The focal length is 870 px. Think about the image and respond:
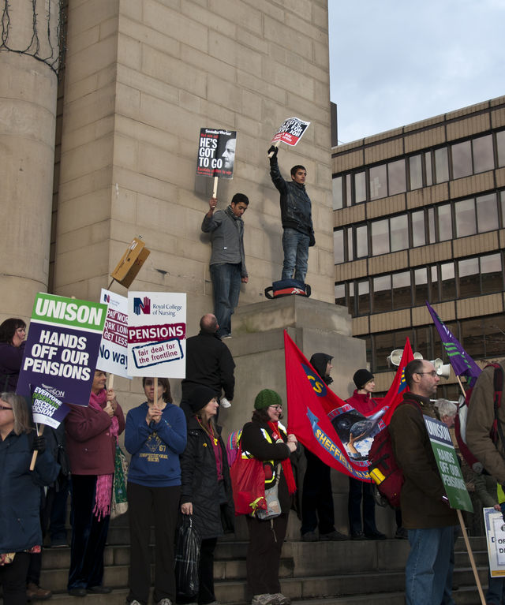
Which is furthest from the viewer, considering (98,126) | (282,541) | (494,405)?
(98,126)

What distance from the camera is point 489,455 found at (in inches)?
238

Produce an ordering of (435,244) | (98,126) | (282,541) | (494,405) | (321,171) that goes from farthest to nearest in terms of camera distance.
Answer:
(435,244)
(321,171)
(98,126)
(282,541)
(494,405)

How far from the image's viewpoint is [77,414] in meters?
7.21

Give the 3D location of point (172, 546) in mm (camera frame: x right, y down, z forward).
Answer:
(-645, 1964, 7047)

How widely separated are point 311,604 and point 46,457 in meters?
2.95

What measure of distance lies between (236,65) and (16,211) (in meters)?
4.89

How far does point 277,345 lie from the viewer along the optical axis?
1153cm

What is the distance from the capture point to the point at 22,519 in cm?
601

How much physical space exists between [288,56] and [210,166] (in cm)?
394

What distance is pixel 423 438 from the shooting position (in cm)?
655

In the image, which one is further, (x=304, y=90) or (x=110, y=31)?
(x=304, y=90)

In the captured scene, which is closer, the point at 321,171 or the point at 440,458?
the point at 440,458

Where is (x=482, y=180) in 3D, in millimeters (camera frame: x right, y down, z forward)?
(12577, -6688, 47844)

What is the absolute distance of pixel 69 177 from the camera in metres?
13.3

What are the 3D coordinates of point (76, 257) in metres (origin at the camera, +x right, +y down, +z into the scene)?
(-2.57, -0.66, 12.77)

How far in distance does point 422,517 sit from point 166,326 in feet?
8.90

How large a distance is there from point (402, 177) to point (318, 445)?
43991 millimetres

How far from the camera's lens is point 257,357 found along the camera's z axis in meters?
11.7

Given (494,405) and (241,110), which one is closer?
(494,405)

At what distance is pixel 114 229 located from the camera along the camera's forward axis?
12383mm

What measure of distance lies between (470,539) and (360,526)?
2.54 m

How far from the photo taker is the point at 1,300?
1188cm
